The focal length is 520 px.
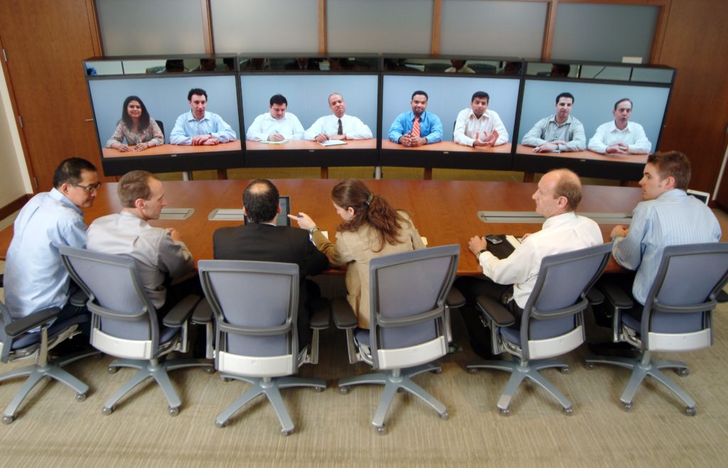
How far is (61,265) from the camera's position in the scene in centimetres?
277

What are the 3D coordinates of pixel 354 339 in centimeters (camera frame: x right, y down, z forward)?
(-5, 55, 274)

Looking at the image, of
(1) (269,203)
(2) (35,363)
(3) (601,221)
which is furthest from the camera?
(3) (601,221)

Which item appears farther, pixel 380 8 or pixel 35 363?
pixel 380 8

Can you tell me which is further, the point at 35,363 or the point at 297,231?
the point at 35,363

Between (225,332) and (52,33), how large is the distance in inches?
180

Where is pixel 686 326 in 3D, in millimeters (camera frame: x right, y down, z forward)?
(1744, 500, 2811)

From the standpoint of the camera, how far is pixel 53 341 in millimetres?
2775

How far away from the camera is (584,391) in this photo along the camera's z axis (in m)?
3.09

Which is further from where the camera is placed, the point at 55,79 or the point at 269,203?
the point at 55,79

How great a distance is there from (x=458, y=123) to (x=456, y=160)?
14.5 inches

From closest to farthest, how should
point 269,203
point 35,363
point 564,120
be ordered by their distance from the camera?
point 269,203
point 35,363
point 564,120

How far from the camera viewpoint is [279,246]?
2.50 m

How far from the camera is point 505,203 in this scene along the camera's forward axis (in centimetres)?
387

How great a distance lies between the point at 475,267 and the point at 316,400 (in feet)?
3.88

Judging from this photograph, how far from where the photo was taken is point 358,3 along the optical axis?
18.0 ft

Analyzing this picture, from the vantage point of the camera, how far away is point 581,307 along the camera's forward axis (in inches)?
106

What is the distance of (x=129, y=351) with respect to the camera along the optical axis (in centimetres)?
269

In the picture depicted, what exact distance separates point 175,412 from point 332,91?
335cm

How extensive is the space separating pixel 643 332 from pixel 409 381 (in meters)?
1.29

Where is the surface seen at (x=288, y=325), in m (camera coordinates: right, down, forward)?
(-0.35, 0.43, 2.43)

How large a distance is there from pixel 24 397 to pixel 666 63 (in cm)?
638

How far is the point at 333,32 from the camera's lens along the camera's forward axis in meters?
5.59
